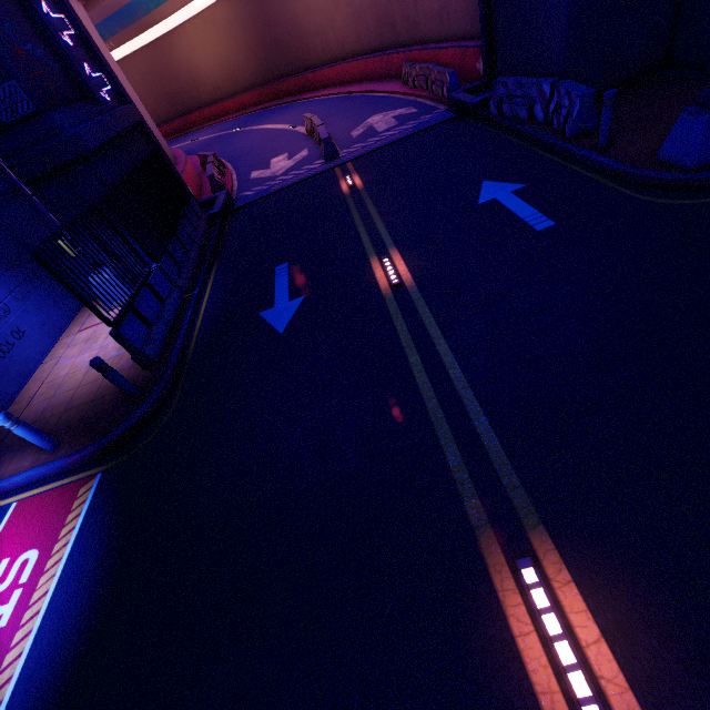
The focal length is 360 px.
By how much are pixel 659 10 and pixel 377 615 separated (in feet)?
47.4

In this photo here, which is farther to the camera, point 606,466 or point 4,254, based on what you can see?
point 4,254

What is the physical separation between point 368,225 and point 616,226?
17.6 feet

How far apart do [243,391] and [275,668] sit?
13.2 ft

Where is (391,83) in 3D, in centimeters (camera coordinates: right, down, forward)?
(211, -1589, 2080)

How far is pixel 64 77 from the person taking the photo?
995 centimetres

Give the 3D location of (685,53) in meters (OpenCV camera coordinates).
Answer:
(8.50, -7.76, 9.14)

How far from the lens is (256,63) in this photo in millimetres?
32281

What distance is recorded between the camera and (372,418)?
5094 mm

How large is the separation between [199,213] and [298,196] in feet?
11.9

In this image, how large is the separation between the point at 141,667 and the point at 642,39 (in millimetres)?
16105

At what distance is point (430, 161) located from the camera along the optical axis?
1100 centimetres

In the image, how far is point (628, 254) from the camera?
223 inches

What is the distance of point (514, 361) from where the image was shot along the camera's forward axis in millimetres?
4984

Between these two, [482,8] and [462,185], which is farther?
[482,8]

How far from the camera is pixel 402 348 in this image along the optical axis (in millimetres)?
5855

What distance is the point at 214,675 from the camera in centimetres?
357

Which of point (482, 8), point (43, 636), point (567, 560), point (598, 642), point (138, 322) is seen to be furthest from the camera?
point (482, 8)

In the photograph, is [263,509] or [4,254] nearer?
[263,509]

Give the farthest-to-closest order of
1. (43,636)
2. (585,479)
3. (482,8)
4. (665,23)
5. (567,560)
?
(482,8) → (665,23) → (43,636) → (585,479) → (567,560)

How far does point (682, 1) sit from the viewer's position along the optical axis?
8773 mm

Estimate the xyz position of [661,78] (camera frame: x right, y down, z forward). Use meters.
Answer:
(8.01, -7.23, 9.27)

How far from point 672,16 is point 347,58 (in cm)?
2218
